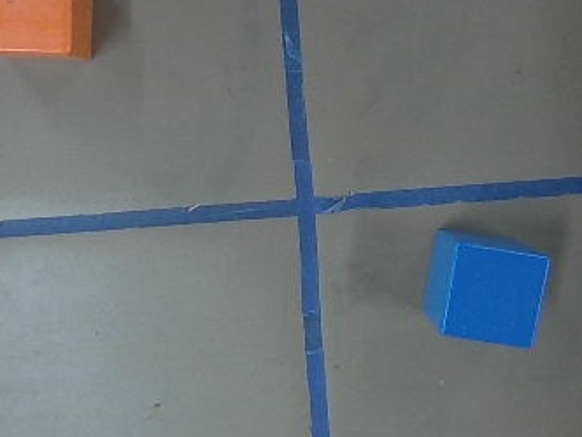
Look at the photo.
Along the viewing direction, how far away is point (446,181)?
The camera's distance to point (446,181) comes out to 46.2 cm.

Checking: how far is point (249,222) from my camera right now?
Point (249,222) lies at roughly 46.3 cm from the camera.

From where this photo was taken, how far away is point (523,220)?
Measured from the camera, point (523,220) is 46.5 cm away.

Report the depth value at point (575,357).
From the viewpoint of this photo, point (575,357) is 47.5 cm away.

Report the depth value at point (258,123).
From where the picture was taken, point (258,123) is about 45.6 cm away.

